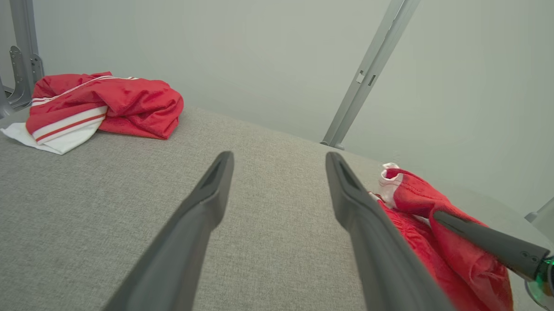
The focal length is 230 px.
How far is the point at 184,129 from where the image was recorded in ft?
1.133

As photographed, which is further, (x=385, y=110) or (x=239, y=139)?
(x=385, y=110)

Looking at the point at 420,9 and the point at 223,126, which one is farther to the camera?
the point at 420,9

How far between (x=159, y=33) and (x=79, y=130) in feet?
1.459

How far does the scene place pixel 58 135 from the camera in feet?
0.804

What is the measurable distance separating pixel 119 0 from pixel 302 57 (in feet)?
1.601

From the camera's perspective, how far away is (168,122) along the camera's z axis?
0.308 meters

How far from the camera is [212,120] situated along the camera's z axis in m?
0.399

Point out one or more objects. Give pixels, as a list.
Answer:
- garment (470, 285)

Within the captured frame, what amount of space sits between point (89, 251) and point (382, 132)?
780 mm

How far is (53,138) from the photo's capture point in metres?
0.244

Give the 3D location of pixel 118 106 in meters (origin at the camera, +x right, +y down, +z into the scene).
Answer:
(-0.191, -0.060, 0.269)

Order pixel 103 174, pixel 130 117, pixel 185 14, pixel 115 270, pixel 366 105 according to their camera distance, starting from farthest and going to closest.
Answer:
pixel 366 105 → pixel 185 14 → pixel 130 117 → pixel 103 174 → pixel 115 270

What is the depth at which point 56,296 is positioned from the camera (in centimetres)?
15.3

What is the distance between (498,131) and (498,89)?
0.159 meters

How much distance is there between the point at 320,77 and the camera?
0.655 metres

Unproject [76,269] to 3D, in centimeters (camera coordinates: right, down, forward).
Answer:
(-15.3, 8.8, 16.8)

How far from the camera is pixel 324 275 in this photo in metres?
0.238
